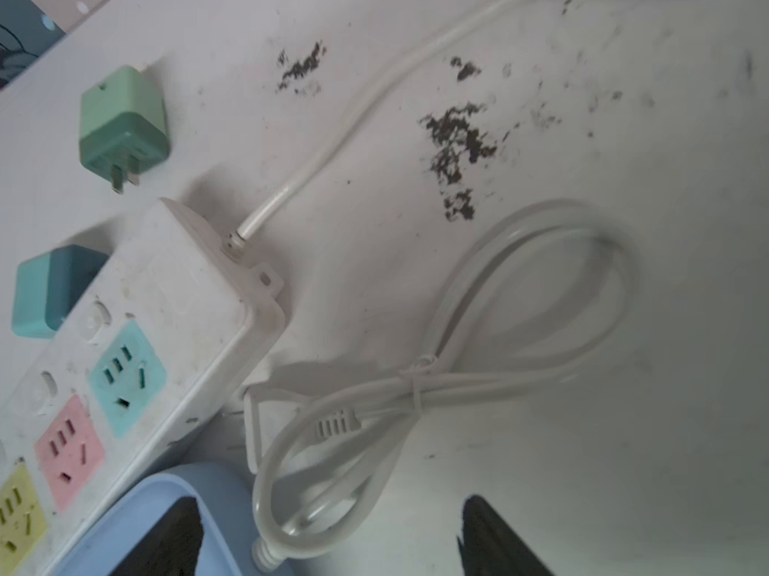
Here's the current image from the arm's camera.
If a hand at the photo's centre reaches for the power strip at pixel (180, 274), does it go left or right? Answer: Left.
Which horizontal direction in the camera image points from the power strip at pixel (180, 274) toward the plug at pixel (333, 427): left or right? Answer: Right.
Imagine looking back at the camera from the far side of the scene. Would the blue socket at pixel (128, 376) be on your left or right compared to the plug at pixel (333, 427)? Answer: Right.
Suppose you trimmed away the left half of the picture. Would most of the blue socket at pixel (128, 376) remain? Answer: No.
